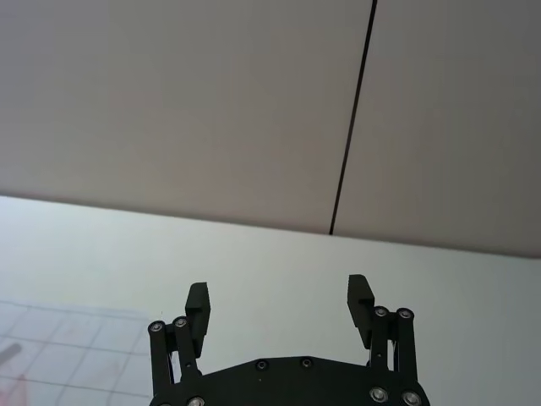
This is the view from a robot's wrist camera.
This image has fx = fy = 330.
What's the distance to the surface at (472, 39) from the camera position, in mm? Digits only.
336
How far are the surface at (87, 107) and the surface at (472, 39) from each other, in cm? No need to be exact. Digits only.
45
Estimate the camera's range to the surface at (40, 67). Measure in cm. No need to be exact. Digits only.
40
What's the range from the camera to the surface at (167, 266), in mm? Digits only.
396
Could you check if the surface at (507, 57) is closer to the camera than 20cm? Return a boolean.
False
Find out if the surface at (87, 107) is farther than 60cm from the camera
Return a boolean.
False
